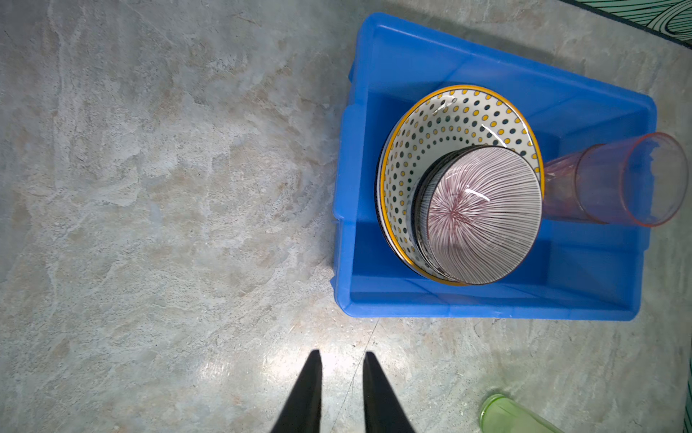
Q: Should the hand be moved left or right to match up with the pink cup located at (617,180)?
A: My answer: right.
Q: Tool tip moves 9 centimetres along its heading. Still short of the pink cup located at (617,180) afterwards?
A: yes
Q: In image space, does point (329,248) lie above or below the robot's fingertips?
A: In the frame, point (329,248) is above the robot's fingertips.
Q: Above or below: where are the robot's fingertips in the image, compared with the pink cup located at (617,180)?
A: The robot's fingertips appear below the pink cup located at (617,180) in the image.
